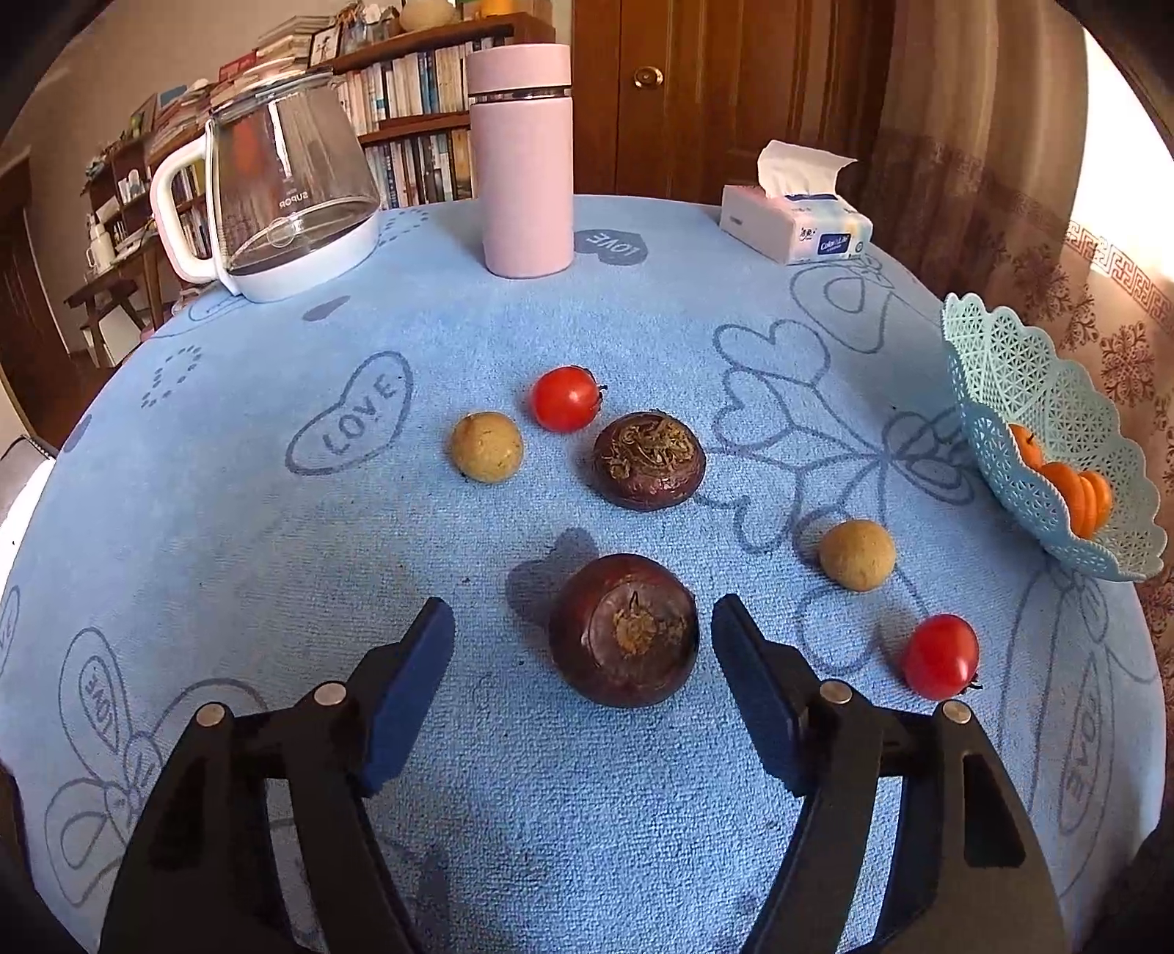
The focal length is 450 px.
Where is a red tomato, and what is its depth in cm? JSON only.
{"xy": [564, 398], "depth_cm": 17.1}
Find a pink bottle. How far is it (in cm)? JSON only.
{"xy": [519, 190], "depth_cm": 23.3}
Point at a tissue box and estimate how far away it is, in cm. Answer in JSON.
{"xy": [792, 230], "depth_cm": 28.8}
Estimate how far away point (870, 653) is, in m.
0.12
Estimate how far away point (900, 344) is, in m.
0.24
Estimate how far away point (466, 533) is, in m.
0.15
